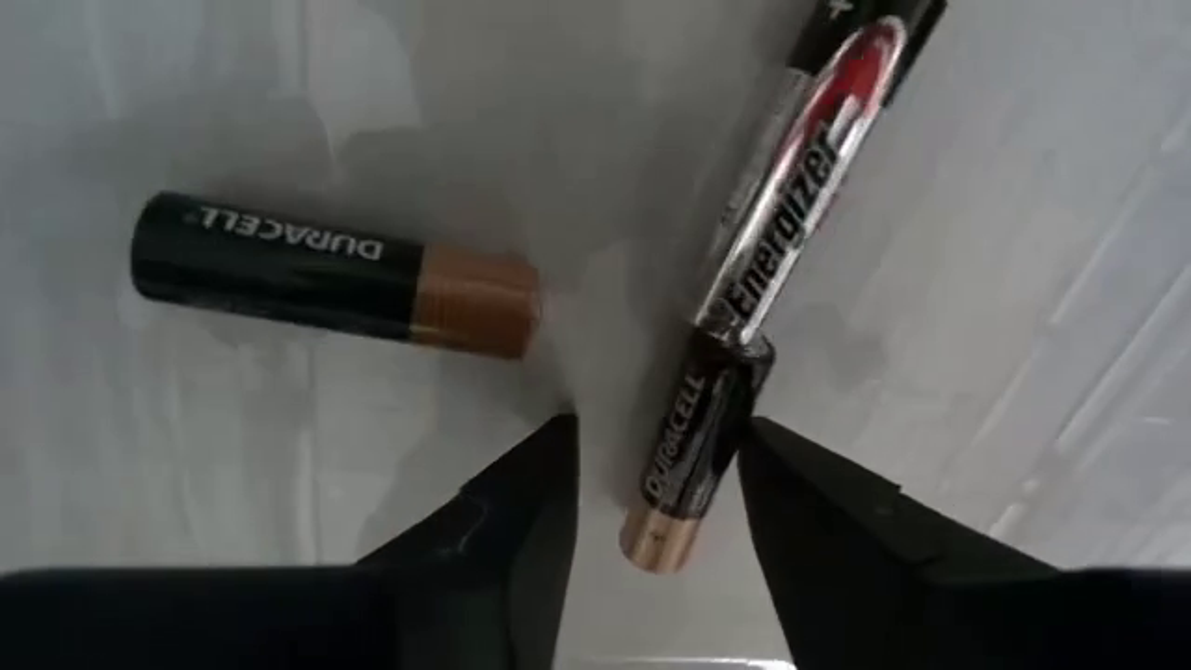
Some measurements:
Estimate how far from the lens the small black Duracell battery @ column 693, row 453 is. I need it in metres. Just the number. 0.097
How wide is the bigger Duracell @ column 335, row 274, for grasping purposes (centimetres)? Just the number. 1.3
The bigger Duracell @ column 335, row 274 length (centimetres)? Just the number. 5.0
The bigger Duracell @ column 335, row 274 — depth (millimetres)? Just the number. 76
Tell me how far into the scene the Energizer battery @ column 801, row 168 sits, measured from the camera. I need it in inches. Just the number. 3.2
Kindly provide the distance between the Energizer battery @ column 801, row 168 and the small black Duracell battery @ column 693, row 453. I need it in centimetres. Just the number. 4.6
